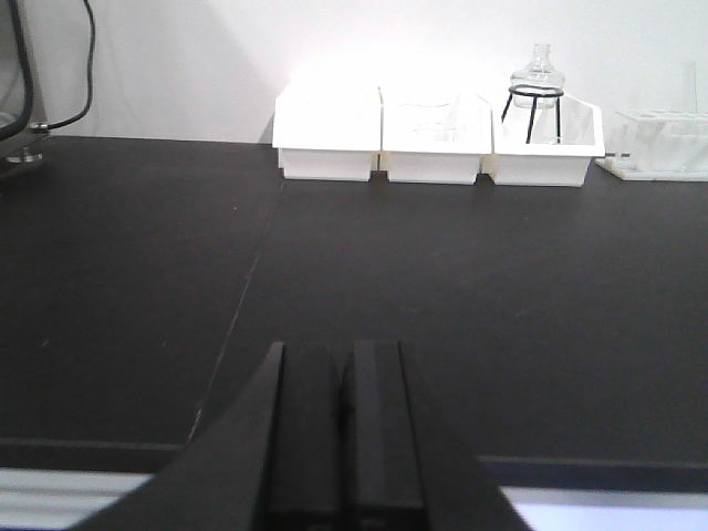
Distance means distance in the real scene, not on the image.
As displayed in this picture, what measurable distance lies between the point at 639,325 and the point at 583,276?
0.292ft

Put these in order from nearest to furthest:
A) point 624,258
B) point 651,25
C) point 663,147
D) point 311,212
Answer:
point 624,258
point 311,212
point 663,147
point 651,25

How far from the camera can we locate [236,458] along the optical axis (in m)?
0.077

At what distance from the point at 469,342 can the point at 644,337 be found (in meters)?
0.146

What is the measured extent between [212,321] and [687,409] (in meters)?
0.351

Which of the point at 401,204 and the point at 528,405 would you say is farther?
the point at 401,204

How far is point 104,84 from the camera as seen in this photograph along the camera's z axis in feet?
3.117

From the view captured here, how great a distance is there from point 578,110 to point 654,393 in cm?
55.3

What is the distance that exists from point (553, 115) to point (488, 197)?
8.20 inches

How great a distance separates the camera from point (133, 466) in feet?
1.094

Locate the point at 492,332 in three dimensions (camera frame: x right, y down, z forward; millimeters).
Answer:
(126, 75, 448)

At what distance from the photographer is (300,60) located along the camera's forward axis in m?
0.928

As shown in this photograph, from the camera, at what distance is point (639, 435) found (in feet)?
1.141

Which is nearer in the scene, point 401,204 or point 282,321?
point 282,321

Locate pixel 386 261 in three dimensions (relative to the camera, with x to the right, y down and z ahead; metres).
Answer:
(0.049, 0.021, 0.561)

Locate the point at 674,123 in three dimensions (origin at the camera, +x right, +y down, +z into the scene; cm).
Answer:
(50.0, -17.6, 81.9)

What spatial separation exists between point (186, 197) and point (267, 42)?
1.150 feet

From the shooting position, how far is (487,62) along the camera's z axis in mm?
926

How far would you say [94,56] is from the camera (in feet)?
3.051

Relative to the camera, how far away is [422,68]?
93.1 cm

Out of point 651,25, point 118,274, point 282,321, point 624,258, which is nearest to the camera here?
point 282,321

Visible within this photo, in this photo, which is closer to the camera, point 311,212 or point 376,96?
point 311,212

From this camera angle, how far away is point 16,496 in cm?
38.4
